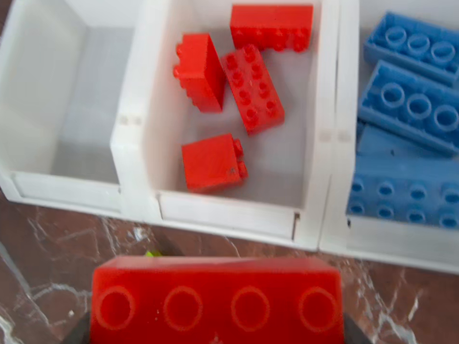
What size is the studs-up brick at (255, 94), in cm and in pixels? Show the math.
Real size ≈ 6.5 cm
Endpoints: (238, 50), (268, 127)
Size in the image = sqrt((268 - 238)^2 + (127 - 50)^2) = 83 px
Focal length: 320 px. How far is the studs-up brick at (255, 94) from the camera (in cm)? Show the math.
Depth = focal length * real size / size in the image = 320 * 6.5 / 83 = 25.1 cm
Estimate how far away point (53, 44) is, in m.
0.284
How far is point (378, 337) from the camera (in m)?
0.213
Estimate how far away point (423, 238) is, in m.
0.184
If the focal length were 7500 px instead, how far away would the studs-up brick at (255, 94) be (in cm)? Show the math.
Depth = focal length * real size / size in the image = 7500 * 6.5 / 83 = 587.3 cm
